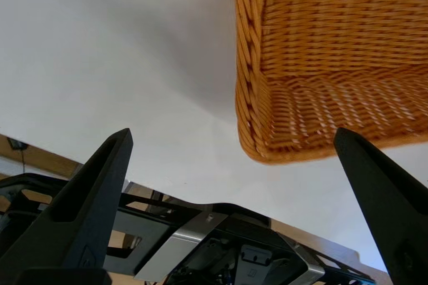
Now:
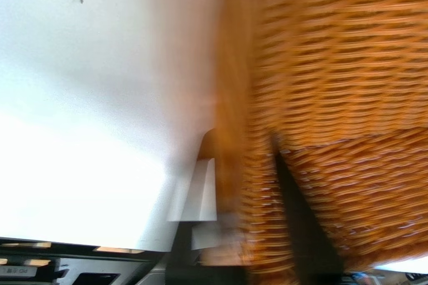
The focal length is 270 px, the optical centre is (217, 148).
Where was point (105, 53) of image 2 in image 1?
out of view
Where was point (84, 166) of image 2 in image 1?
[148, 87]
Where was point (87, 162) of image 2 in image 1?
[151, 82]
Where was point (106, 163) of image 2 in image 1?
[164, 86]
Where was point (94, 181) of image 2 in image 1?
[151, 104]
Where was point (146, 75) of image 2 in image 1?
[207, 7]
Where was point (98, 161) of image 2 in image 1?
[158, 83]
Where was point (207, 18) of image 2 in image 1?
out of view
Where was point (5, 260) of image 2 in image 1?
[52, 199]
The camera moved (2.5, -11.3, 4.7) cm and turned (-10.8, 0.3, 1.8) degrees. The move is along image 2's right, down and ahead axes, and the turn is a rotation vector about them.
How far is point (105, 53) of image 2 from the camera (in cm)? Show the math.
In image 1: out of view, so can't triangulate
Depth by eye: about 13.3 cm
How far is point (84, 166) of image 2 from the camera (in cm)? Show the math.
In image 1: (148, 87)
Lens distortion: small
Corrected for the turn = (148, 87) rotated by (10.8, -0.3, -1.8) degrees = (139, 33)
Parallax in y = 33 - 166 = -133 px
Pixels from centre = 33 - 148 = -115 px
Depth = (focal length * move down - pixels from centre * move ahead) / parallax = (270 * (-11.3) - (-115) * 4.7) / (-133) = (-3051 - (-540.5)) / (-133) = -2510.5 / (-133) = 18.9 cm
